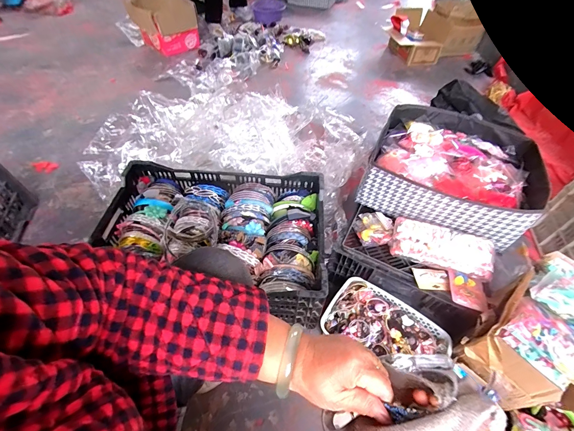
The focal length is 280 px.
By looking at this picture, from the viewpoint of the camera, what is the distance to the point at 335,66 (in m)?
1.868

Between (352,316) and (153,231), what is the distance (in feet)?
1.963

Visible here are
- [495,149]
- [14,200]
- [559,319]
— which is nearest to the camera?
[559,319]

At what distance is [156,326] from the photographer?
0.911ft

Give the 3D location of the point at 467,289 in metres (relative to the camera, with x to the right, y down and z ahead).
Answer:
(0.430, 0.176, 0.666)

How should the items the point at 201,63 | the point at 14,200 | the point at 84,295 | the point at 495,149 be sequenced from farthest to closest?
the point at 201,63
the point at 14,200
the point at 495,149
the point at 84,295

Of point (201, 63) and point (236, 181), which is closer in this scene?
point (236, 181)

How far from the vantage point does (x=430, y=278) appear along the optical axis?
2.302ft

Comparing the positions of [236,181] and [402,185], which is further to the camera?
[236,181]

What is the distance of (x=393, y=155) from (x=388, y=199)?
119 mm

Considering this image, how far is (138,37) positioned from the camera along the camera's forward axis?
217.1cm

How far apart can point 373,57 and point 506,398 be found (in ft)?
6.684

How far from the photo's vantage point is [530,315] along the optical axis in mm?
543

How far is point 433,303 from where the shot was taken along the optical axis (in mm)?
739

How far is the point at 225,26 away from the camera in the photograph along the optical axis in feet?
7.334

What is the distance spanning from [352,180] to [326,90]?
0.768 meters

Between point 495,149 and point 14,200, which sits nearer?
point 495,149

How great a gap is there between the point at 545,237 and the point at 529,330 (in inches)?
25.73

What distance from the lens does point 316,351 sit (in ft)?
0.950

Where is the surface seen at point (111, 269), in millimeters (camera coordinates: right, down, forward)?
(-176, 54, 280)

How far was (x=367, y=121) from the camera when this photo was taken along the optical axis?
147.8 cm

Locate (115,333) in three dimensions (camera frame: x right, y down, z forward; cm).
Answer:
(-16.7, 11.5, 27.3)

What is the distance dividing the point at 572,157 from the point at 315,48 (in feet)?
5.275
